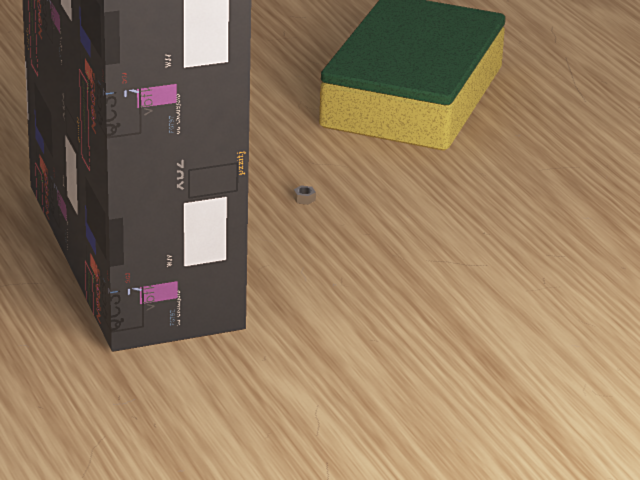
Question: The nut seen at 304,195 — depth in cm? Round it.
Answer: Approximately 104 cm.

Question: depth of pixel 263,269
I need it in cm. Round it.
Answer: Approximately 99 cm.

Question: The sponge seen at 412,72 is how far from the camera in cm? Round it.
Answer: Approximately 110 cm.

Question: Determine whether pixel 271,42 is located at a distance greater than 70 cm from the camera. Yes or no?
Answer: Yes.

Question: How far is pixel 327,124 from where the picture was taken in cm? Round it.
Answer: Approximately 111 cm.

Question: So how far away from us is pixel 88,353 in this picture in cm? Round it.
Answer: Approximately 92 cm.

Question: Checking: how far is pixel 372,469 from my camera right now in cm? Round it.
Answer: Approximately 86 cm.

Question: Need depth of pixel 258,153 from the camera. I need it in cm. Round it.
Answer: Approximately 108 cm.

